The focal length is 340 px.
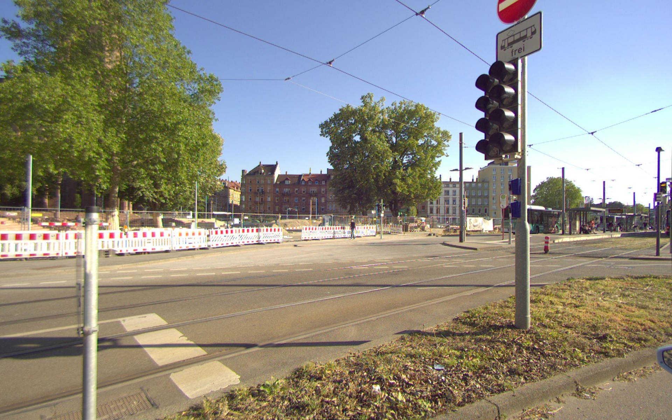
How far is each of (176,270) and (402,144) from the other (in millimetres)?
49505

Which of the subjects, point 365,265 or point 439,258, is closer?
point 365,265

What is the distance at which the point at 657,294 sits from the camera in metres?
6.12

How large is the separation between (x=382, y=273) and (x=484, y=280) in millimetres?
2559

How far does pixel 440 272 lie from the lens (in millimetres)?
9600

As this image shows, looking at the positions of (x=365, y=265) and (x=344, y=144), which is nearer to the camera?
(x=365, y=265)

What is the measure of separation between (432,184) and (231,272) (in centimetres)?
4831

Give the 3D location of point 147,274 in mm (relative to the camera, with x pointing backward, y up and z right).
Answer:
(-9013, -1555, -5001)

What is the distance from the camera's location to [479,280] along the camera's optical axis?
27.7 feet

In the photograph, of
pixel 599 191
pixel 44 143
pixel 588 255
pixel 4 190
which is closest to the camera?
pixel 588 255

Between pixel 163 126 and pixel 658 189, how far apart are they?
29791mm

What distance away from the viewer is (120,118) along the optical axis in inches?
1153

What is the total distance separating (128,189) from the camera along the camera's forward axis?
61.4m

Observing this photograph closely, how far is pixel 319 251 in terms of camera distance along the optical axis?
52.4 ft

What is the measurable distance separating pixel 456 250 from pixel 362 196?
120 ft

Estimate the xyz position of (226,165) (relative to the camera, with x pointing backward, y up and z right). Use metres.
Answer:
(-42.27, 5.58, -13.79)

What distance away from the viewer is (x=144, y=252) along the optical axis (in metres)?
15.7

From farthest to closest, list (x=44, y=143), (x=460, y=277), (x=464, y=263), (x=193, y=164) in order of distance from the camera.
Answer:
1. (x=193, y=164)
2. (x=44, y=143)
3. (x=464, y=263)
4. (x=460, y=277)

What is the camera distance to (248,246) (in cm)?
1892

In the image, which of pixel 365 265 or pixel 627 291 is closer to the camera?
pixel 627 291

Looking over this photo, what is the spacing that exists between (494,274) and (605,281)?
8.12 feet

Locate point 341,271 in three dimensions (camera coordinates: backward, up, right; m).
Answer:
(-9.59, -1.59, 0.09)

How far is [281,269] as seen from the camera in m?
9.90
